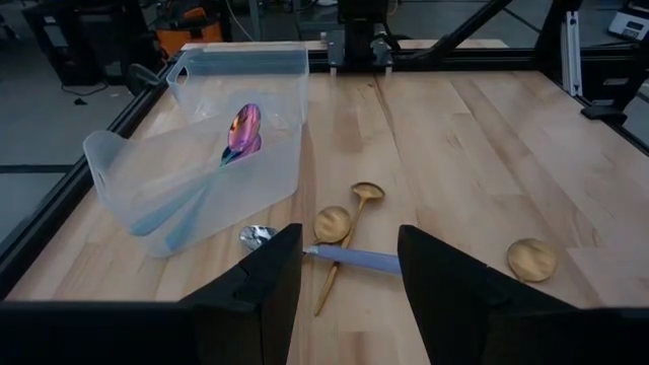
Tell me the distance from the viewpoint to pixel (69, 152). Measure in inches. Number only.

75.1

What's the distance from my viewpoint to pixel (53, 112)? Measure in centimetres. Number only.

227.0

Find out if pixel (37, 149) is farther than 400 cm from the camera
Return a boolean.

False

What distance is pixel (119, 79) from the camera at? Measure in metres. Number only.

2.616

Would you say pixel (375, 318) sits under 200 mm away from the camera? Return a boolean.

False

